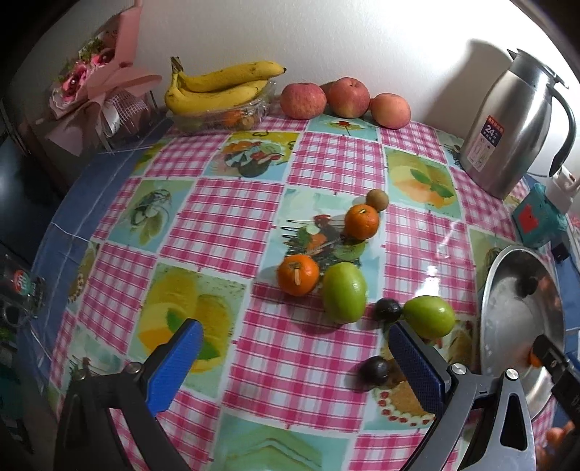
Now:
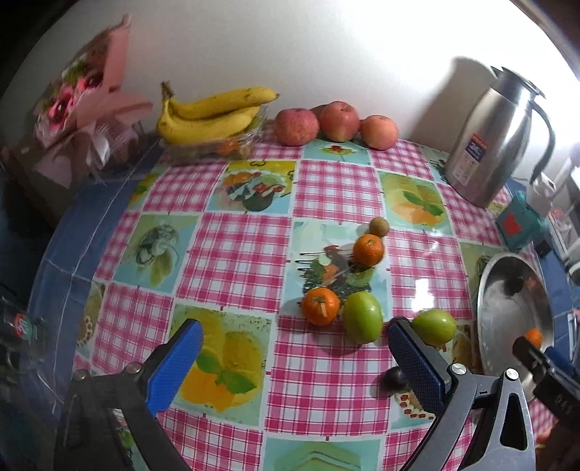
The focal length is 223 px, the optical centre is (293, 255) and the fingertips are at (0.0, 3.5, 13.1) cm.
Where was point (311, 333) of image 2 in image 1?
[286, 304]
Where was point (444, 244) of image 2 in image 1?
[452, 228]
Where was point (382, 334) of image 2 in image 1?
[365, 316]
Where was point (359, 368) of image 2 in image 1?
[335, 352]
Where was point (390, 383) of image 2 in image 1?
[369, 375]
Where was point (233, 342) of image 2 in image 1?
[204, 305]
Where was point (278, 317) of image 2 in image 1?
[254, 283]
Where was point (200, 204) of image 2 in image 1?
[197, 170]
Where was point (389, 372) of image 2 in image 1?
[369, 361]
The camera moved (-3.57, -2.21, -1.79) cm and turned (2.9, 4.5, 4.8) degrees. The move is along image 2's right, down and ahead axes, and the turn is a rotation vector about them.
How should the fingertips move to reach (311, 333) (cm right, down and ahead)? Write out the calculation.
Same point in image 1: (286, 304)
Lens distortion: small
With the camera's turn undone = (286, 304) rotated by (-2.9, -4.5, -4.8) degrees = (273, 317)
Parallax in x = 273 - 311 = -38 px
Pixels from centre = 273 - 293 = -20 px
Depth = (focal length * move right - pixels from centre * move ahead) / parallax = (223 * (-3.57) - (-20) * (-1.79)) / (-38) = (-796.11 - 35.8) / (-38) = -831.91 / (-38) = 21.9 cm
Right of the camera ≈ 1.8 cm
Down from the camera ≈ 8.0 cm
Offset = (right, down, depth) - fingertips = (1.8, 8.0, 21.9) - (0.0, 3.5, 13.1) = (1.8, 4.5, 8.8) cm
Is that point where the fingertips would close? no
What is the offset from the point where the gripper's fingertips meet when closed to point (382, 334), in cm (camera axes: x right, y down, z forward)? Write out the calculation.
Same point in image 1: (365, 316)
Lens distortion: too large to triangulate
Estimated depth ≈ 21.1 cm
Right of the camera ≈ 9.3 cm
Down from the camera ≈ 8.3 cm
Offset = (right, down, depth) - fingertips = (9.3, 8.3, 21.1) - (0.0, 3.5, 13.1) = (9.3, 4.8, 8.0) cm
Is that point where the fingertips would close? no
